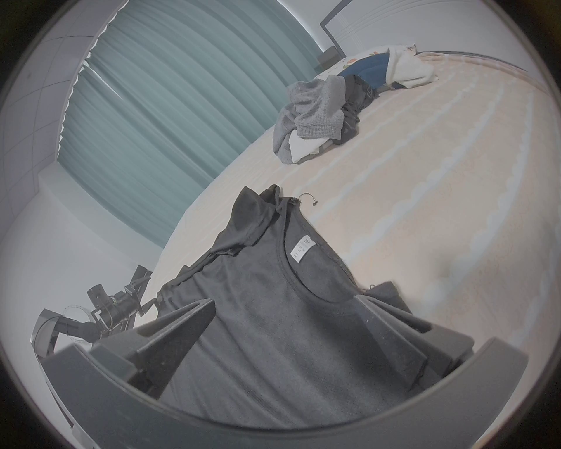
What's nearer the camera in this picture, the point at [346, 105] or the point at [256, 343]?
point at [256, 343]
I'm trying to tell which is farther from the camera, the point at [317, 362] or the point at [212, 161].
point at [212, 161]
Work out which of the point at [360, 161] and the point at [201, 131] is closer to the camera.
point at [360, 161]
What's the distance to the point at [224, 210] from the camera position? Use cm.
46.7
